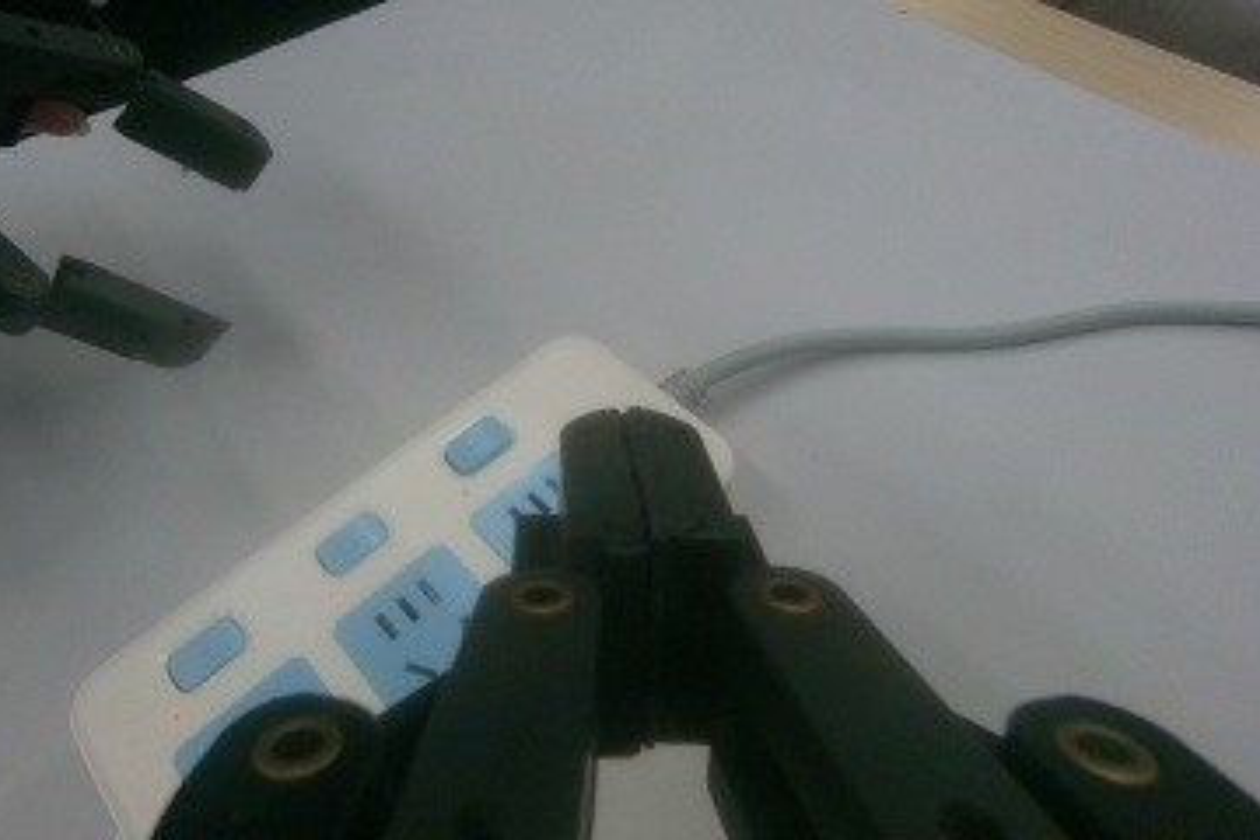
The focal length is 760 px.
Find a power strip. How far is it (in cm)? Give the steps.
Location: (330, 621)
Endpoints: (98, 779), (664, 392)
Apparent size = √((664 - 98)² + (779 - 392)²) = 686 px
Actual size ≈ 16.5 cm
Distance from the camera = focal length × actual size / apparent size = 760 × 16.5 / 686 = 18.3 cm
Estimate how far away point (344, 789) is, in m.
0.052
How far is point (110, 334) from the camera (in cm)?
19.5
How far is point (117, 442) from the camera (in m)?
0.255
